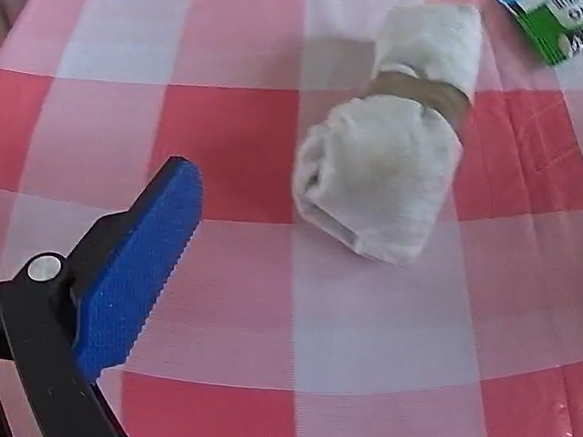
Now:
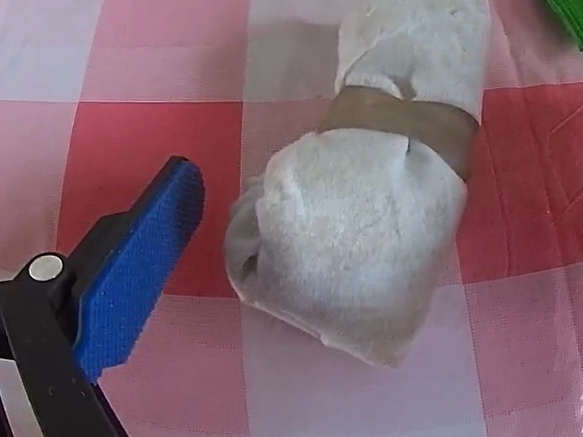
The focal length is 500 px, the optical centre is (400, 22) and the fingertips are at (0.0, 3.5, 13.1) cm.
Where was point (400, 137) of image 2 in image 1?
[417, 103]
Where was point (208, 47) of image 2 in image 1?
[271, 52]
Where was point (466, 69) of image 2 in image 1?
[465, 66]
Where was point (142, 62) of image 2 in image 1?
[219, 59]
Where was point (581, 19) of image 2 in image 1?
[550, 44]
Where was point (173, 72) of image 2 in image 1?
[244, 67]
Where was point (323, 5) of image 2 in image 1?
[359, 27]
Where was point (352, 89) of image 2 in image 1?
[384, 74]
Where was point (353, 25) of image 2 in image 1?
[386, 33]
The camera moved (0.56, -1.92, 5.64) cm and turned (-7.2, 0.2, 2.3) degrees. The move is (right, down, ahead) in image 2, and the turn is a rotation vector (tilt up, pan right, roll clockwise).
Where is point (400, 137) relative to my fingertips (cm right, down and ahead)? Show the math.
Same point in image 1: (417, 103)
Lens distortion: small
Without the rotation = (417, 103) rotated by (7.2, -0.2, -2.3) degrees = (417, 39)
Shift in y = 39 − 137 = -98 px
Pixels from centre = 39 − 22 = 17 px
Depth = (focal length × move down − pixels from centre × move ahead) / shift = (500 × (-1.92) − 17 × 5.64) / (-98) = (-960 − 95.88) / (-98) = -1055.88 / (-98) = 10.8 cm
Right of the camera = (x − centre x) × depth / focal length = (400 − 400) × 10.8 / 500 = 0.0 cm
Down from the camera = (y − centre y) × depth / focal length = (137 − 22) × 10.8 / 500 = 2.5 cm
Offset = (right, down, depth) − fingertips = (0.0, 2.5, 10.8) − (0.0, 3.5, 13.1) = (0.0, -1.0, -2.3) cm
Between the fingers? maybe
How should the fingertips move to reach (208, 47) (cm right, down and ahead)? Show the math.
Same point in image 1: (271, 52)
Lens distortion: too large to triangulate
Depth ≈ 14.8 cm
Right of the camera ≈ -6.0 cm
Down from the camera ≈ 0.8 cm
Offset = (right, down, depth) − fingertips = (-6.0, 0.8, 14.8) − (0.0, 3.5, 13.1) = (-6.0, -2.7, 1.7) cm
Between the fingers? no
